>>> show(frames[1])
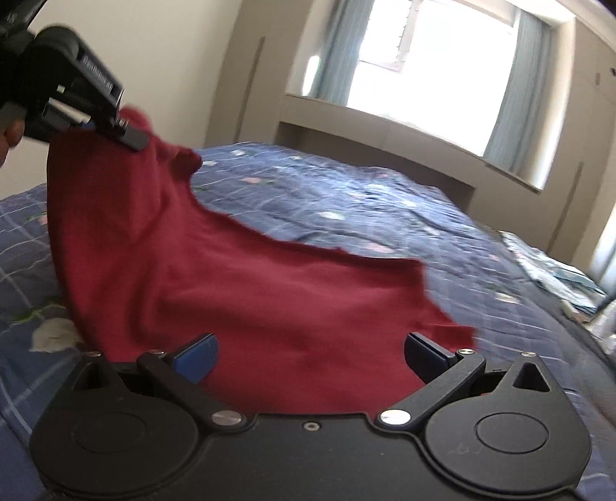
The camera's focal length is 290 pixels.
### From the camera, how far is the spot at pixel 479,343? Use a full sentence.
From where the picture was taken, the spot at pixel 479,343 is about 11.0 in away.

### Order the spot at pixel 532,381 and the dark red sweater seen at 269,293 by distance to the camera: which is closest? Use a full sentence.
Between the spot at pixel 532,381 and the dark red sweater seen at 269,293, the lens is nearest to the spot at pixel 532,381.

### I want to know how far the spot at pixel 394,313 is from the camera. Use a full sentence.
The spot at pixel 394,313 lies at roughly 10.5 in from the camera.

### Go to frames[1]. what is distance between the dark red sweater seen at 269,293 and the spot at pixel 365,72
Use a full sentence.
The distance separating the dark red sweater seen at 269,293 and the spot at pixel 365,72 is roughly 92.7 in.

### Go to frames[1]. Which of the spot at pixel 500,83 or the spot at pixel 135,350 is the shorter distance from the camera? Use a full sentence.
Looking at the spot at pixel 500,83 and the spot at pixel 135,350, the camera sits closer to the spot at pixel 135,350.

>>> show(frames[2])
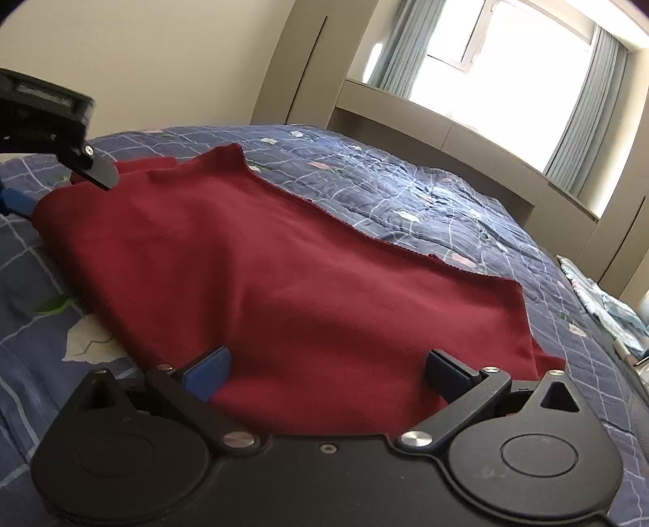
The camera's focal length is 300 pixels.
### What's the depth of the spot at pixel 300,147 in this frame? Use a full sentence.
The z-distance from the camera to the spot at pixel 300,147 is 28.1 in.

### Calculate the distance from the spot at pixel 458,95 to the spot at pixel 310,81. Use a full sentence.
A straight line from the spot at pixel 458,95 to the spot at pixel 310,81 would be 43.2 in long.

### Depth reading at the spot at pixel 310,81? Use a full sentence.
Seen from the camera, the spot at pixel 310,81 lies at a depth of 64.3 in.

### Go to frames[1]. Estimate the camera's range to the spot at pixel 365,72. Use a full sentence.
Along the camera's viewing axis, the spot at pixel 365,72 is 76.0 in out.

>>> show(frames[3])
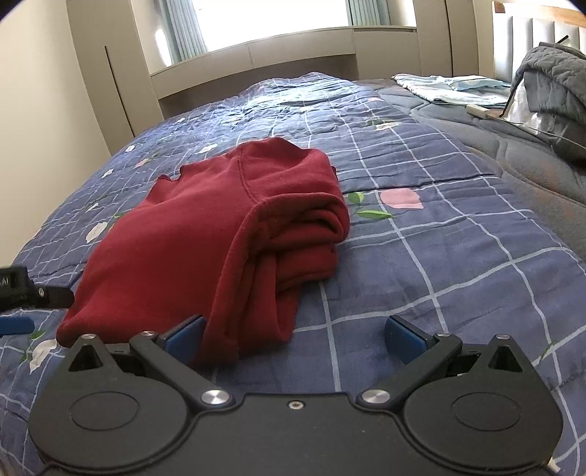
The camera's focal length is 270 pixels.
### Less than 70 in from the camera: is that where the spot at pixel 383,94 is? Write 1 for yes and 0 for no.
1

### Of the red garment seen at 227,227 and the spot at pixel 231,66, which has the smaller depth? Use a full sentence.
Of the two, the red garment seen at 227,227 and the spot at pixel 231,66, the one nearest the camera is the red garment seen at 227,227.

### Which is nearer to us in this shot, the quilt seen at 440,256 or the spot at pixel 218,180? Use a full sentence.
Of the quilt seen at 440,256 and the spot at pixel 218,180, the shallower in depth is the quilt seen at 440,256.

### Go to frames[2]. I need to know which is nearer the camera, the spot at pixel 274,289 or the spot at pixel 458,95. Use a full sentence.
For the spot at pixel 274,289 versus the spot at pixel 458,95, closer to the camera is the spot at pixel 274,289.

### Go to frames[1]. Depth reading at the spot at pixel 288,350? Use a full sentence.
The spot at pixel 288,350 sits 7.9 in from the camera.

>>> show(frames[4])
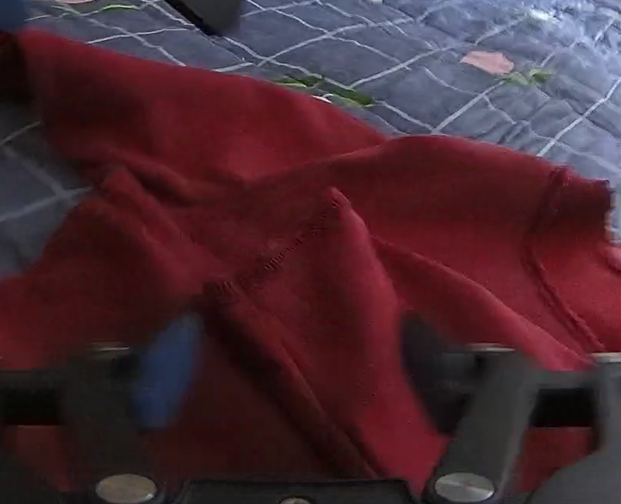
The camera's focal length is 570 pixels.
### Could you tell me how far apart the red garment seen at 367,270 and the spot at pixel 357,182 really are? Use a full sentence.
The distance from the red garment seen at 367,270 to the spot at pixel 357,182 is 2.5 in.

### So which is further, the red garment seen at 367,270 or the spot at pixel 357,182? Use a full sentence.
In this photo, of the red garment seen at 367,270 and the spot at pixel 357,182, the more distant one is the spot at pixel 357,182.

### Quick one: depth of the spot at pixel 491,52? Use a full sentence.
The depth of the spot at pixel 491,52 is 18.5 in.

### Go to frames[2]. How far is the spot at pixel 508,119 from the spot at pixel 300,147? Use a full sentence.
The vector from the spot at pixel 508,119 to the spot at pixel 300,147 has a length of 76.1 in.

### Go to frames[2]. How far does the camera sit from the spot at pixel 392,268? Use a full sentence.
The depth of the spot at pixel 392,268 is 11.2 in.

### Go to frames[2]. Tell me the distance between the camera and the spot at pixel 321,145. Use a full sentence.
From where the picture was taken, the spot at pixel 321,145 is about 32.6 in away.

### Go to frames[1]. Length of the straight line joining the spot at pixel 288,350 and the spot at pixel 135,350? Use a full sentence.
The estimated distance from the spot at pixel 135,350 to the spot at pixel 288,350 is 4.4 in.

